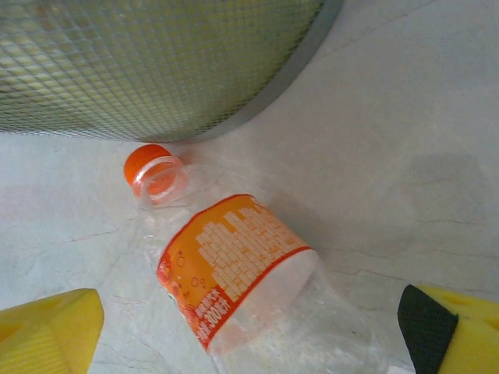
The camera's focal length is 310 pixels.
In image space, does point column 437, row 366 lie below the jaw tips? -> yes
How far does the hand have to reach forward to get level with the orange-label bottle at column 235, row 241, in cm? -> 1.9
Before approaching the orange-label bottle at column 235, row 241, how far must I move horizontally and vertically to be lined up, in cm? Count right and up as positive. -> [-0.5, 0.9]
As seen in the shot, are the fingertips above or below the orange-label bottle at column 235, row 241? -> below
